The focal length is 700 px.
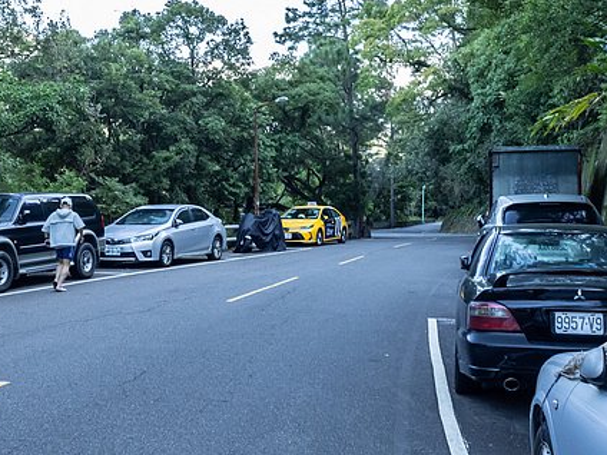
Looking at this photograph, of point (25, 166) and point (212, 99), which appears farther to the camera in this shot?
point (212, 99)

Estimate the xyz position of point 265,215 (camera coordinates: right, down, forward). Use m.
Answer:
(-1.47, -0.49, 27.10)

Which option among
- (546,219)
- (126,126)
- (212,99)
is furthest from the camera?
(212,99)

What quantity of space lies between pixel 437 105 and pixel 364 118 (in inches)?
407

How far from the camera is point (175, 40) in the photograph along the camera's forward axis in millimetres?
35204

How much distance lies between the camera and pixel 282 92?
4018cm

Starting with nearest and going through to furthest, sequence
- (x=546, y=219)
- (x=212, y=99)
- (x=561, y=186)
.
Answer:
(x=546, y=219)
(x=561, y=186)
(x=212, y=99)

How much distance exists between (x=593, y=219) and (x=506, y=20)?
193 inches

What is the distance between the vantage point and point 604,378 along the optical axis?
300cm

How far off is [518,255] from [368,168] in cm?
4785

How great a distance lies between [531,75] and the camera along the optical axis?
15.8 metres

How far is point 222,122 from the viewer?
31705 millimetres

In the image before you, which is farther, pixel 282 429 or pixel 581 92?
pixel 581 92

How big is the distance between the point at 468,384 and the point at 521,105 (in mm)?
24772

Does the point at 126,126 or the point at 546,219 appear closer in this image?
the point at 546,219

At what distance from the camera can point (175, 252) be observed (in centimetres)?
2002

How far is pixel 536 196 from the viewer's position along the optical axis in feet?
39.7

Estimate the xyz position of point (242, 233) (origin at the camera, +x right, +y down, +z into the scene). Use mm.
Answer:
(-2271, 223, 26129)

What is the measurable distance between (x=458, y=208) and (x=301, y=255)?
1351 inches

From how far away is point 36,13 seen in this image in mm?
30382

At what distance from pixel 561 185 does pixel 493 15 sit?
227 inches

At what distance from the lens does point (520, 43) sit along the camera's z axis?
45.8 feet

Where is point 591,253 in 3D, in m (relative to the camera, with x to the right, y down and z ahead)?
(2.57, 0.23, 6.22)
